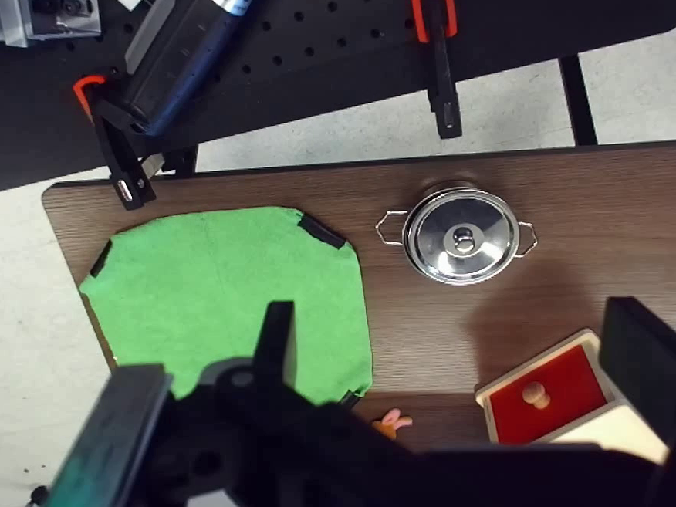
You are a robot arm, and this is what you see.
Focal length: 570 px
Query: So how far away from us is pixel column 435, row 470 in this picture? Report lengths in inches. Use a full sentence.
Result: Pixel column 435, row 470 sits 3 inches from the camera.
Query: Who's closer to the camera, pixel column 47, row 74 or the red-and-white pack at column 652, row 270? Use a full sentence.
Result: I can't find the red-and-white pack in this picture.
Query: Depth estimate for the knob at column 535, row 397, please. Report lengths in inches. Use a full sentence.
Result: The picture puts the knob at column 535, row 397 at a depth of 22 inches.
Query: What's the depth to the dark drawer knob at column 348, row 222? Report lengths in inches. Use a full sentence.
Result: The camera can't see the dark drawer knob from here.
